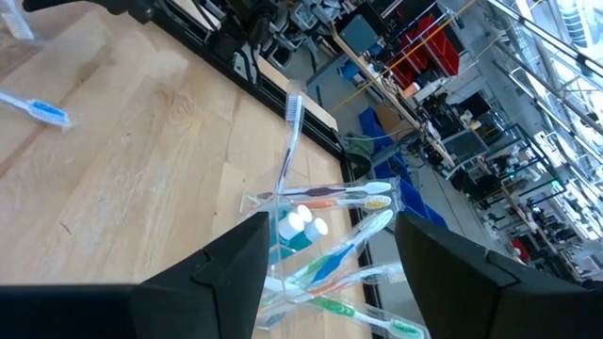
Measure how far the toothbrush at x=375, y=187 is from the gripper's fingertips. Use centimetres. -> 26.8 cm
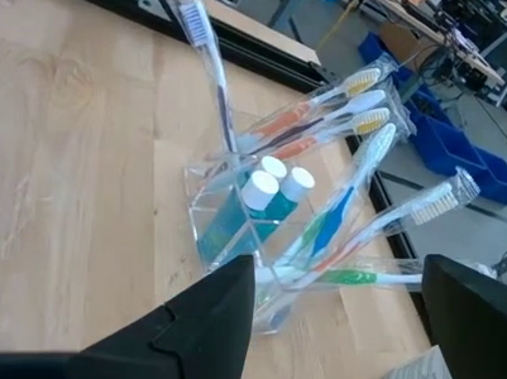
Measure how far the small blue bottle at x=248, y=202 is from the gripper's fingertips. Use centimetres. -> 20.4 cm
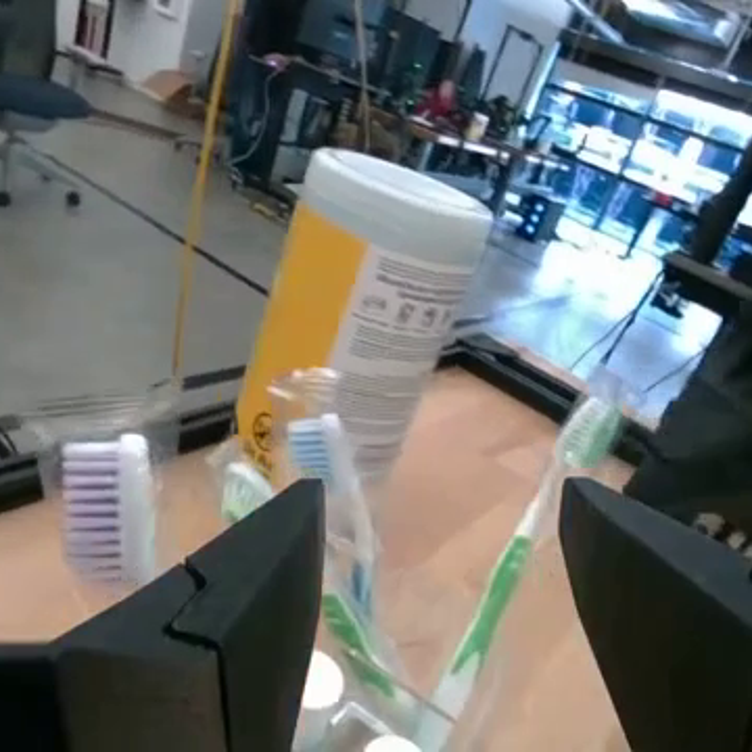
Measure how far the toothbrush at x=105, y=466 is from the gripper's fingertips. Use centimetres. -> 6.6 cm
